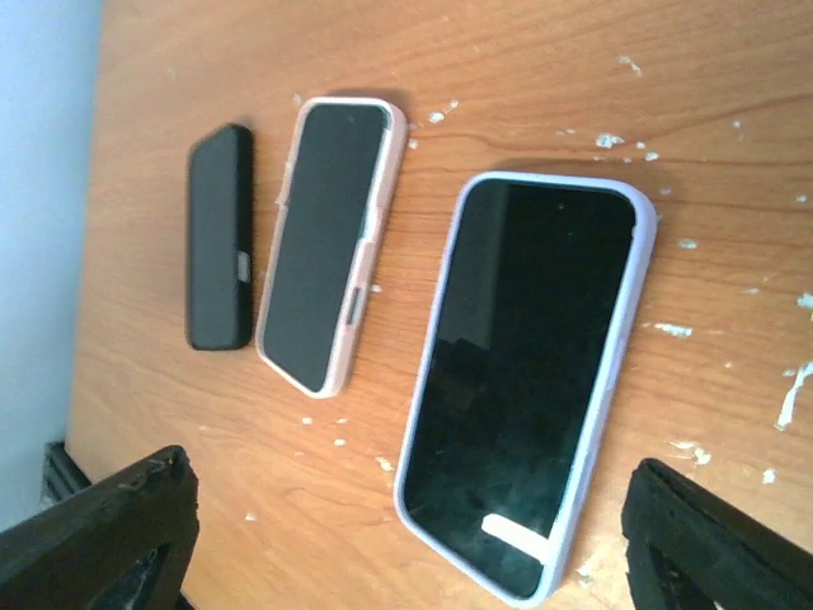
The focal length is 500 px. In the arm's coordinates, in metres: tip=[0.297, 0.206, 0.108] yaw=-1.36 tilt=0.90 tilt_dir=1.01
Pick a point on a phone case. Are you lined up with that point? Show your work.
Phone case: pixel (554, 549)
Going straight down, the gripper lands at: (597, 420)
Offset right in the picture ≈ -0.017 m
Offset up in the picture ≈ -0.044 m
Picture right, in the arm's axes = (cos(yaw), sin(yaw)) = (cos(-1.36), sin(-1.36)) = (0.209, -0.978)
Picture up, in the arm's axes = (-sin(yaw), cos(yaw)) = (0.978, 0.209)
Move = offset right × picture right + offset up × picture up = -0.017 × (0.209, -0.978) + (-0.044) × (0.978, 0.209) = (-0.047, 0.007) m
Goal = tip + move = (0.297, 0.206) + (-0.047, 0.007) = (0.250, 0.213) m
Length of the move = √((-0.047)² + 0.007²) = 0.048 m
Lined up (within 0.02 m)? 0.048 ≥ 0.02, so no
